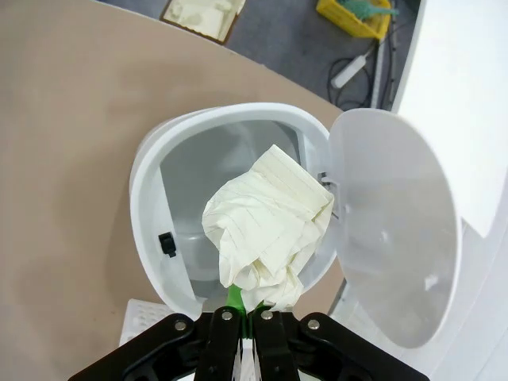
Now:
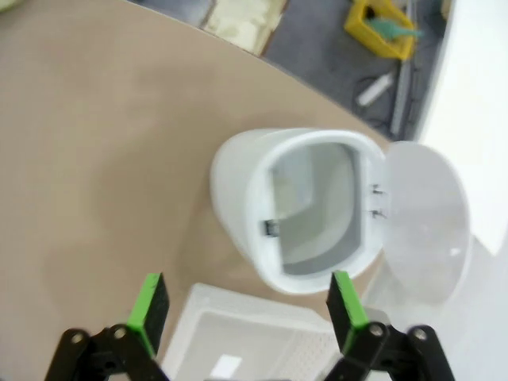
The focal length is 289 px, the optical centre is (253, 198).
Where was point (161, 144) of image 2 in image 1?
[77, 143]
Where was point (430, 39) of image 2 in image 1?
[407, 17]
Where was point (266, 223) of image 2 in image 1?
[159, 238]
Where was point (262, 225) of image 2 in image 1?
[157, 241]
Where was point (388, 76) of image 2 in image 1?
[365, 57]
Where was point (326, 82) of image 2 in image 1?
[299, 66]
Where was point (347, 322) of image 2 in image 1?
on the gripper
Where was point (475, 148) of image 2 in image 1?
[459, 124]
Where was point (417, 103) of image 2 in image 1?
[397, 83]
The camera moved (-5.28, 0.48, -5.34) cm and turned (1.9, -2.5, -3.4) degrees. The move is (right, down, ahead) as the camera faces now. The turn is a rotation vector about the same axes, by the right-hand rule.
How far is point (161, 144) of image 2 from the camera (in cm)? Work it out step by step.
Same point in image 1: (77, 143)
Lens distortion: too large to triangulate
Depth ~ 29.3 cm
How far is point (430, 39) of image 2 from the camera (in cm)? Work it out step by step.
Same point in image 1: (407, 17)
Lens distortion: too large to triangulate
Depth ~ 149.2 cm
